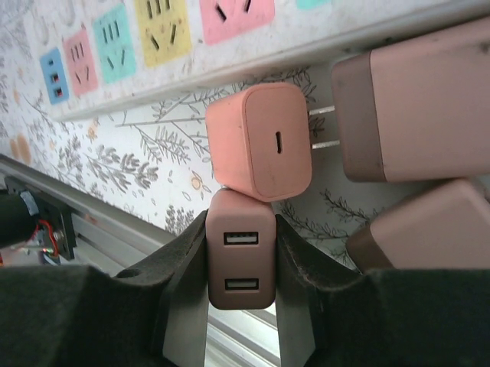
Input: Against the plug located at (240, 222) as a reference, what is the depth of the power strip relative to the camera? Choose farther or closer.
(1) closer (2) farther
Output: (2) farther
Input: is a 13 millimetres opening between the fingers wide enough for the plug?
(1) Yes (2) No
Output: (2) No
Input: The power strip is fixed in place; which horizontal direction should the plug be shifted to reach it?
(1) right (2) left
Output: (2) left
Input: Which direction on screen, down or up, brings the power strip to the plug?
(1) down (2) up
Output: (1) down
